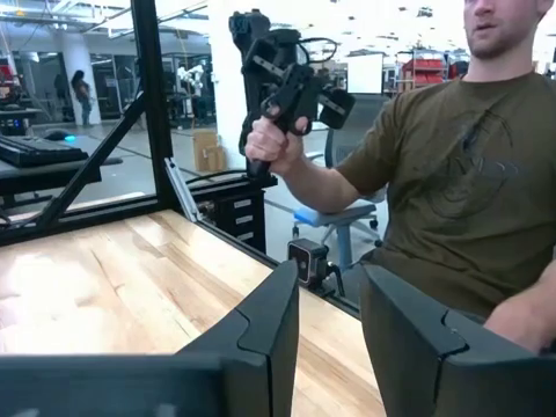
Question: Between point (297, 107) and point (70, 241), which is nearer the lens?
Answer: In the comparison between point (70, 241) and point (297, 107), the closer to the camera is point (297, 107).

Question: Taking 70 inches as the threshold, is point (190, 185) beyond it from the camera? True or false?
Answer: False.

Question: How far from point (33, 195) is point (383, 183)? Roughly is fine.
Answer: Measured point to point, point (383, 183) and point (33, 195) are 32 inches apart.

